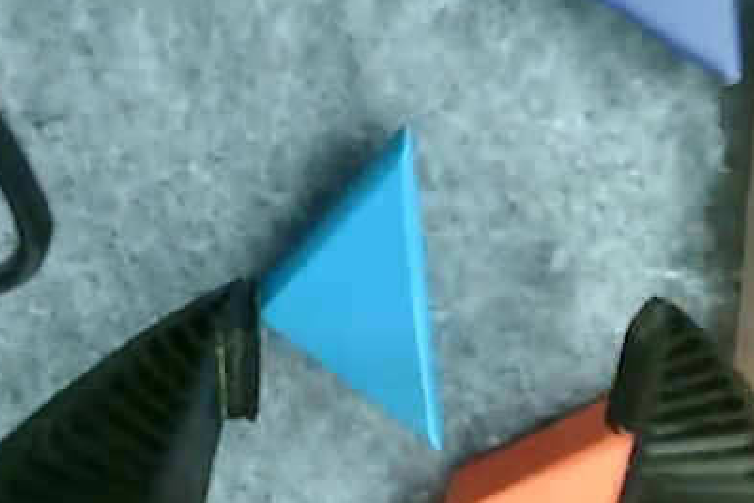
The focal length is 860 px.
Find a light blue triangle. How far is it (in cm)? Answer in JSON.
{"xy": [343, 298], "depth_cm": 11.4}
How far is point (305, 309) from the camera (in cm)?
11.5
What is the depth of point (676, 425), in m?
0.091
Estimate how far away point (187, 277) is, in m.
0.124
